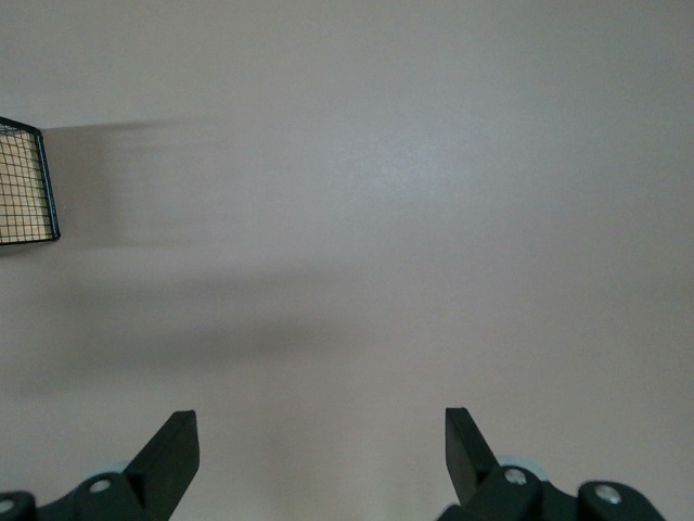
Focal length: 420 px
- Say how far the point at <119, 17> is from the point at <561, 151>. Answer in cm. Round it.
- 64 centimeters.
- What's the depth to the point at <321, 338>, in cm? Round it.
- 63 centimeters.
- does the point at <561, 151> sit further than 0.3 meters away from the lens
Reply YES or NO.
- YES.
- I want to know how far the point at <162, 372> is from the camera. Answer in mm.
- 638 millimeters.
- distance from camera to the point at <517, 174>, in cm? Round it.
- 60 centimeters.
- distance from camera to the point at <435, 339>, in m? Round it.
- 0.64 meters.
